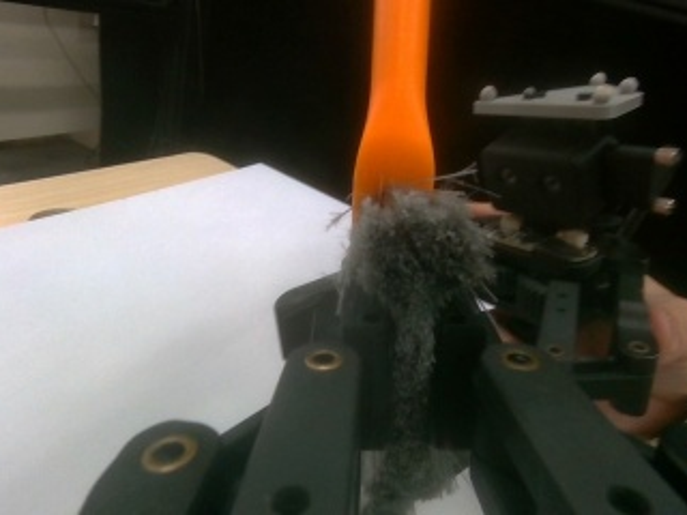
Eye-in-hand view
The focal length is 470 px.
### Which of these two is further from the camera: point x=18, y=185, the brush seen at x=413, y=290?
Point x=18, y=185

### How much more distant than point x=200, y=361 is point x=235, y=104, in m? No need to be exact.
0.97 m

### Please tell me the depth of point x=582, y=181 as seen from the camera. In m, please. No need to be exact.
0.15 m

